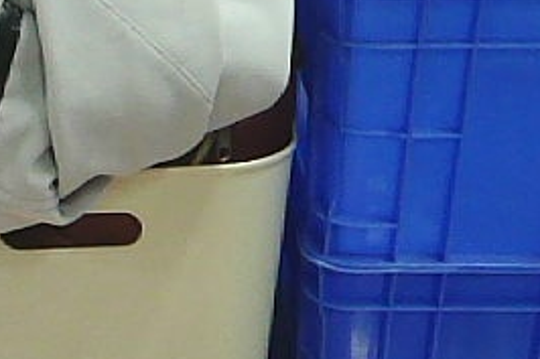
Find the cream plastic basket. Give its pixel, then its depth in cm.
(159, 349), 58.6 cm
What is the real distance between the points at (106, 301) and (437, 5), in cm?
24.0
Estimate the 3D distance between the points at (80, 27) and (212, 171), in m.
0.145
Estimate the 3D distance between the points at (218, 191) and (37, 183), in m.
0.135
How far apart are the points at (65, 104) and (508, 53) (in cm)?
24.9
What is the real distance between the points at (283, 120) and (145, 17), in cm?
16.2
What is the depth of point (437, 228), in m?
0.568
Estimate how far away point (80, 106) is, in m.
0.424
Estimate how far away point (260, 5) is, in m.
0.477
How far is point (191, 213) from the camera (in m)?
0.547
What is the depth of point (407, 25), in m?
0.519
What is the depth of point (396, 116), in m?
0.540
